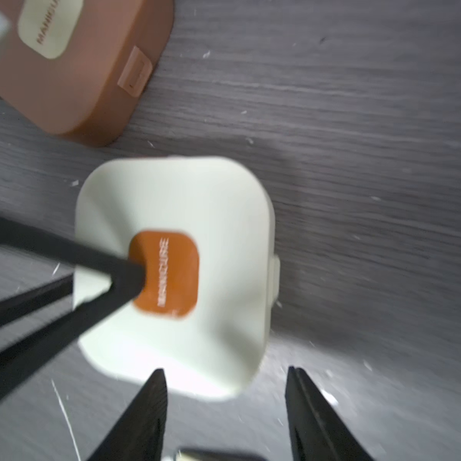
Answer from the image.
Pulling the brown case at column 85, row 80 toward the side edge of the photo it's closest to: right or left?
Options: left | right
left
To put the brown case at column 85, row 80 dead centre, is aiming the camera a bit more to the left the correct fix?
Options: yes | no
yes
